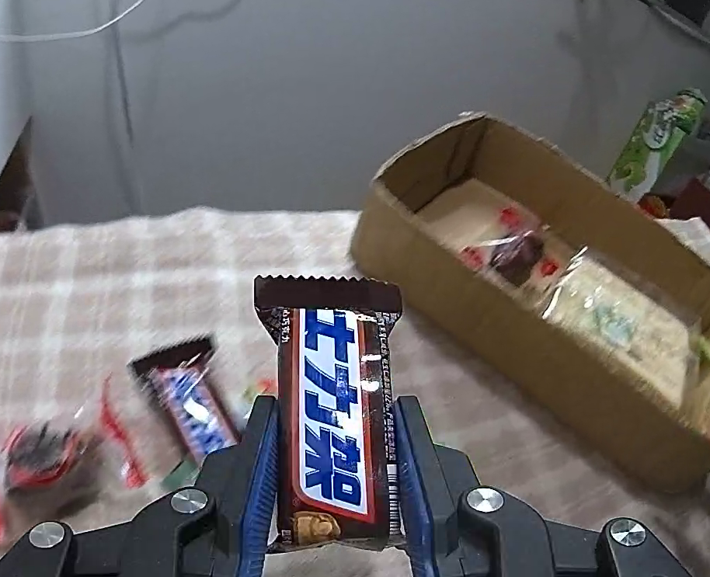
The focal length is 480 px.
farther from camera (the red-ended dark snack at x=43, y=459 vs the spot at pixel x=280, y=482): the red-ended dark snack at x=43, y=459
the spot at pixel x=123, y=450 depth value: 7.4 inches
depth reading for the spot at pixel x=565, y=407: 9.4 inches
